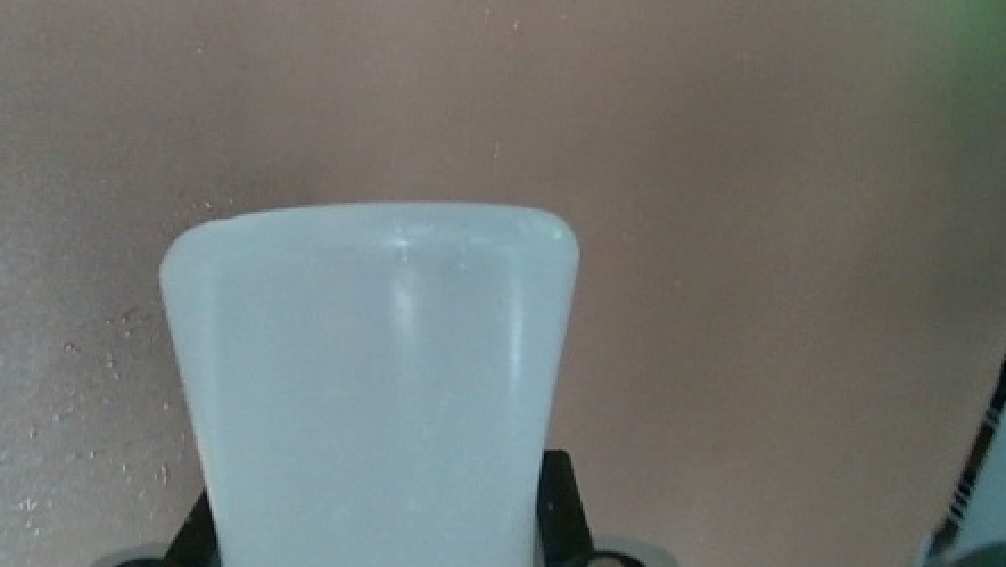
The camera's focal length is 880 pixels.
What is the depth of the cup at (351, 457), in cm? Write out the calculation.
True span ≈ 5.4 cm
Edges: (201, 457), (540, 457)
Span in pixels = 540 - 201 = 339 px
Distance = focal length * true span / span in pixels = 880 * 5.4 / 339 = 14.0 cm
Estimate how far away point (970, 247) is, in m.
0.695
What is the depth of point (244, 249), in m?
0.143
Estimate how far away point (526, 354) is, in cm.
14.4
